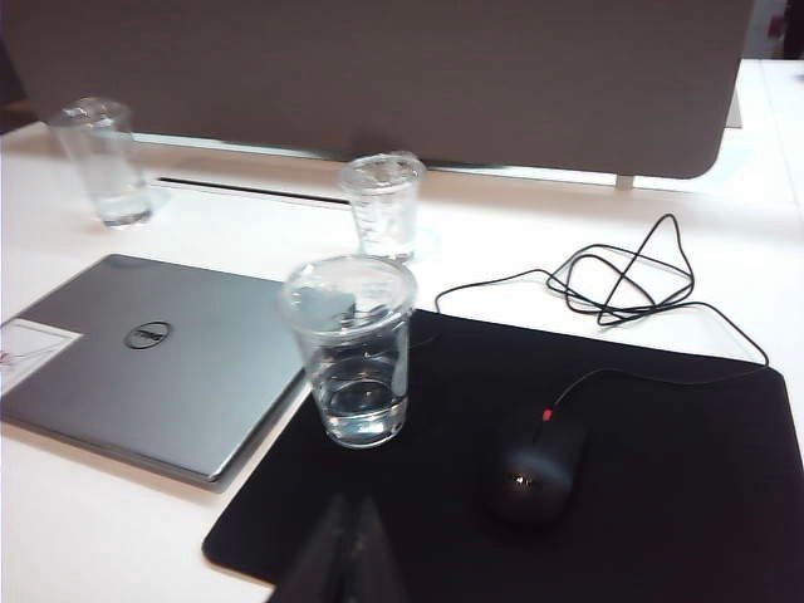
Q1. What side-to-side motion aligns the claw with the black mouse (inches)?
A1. Should be 3.2 inches to the right.

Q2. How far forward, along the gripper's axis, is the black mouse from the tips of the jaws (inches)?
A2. About 7.6 inches along the axis.

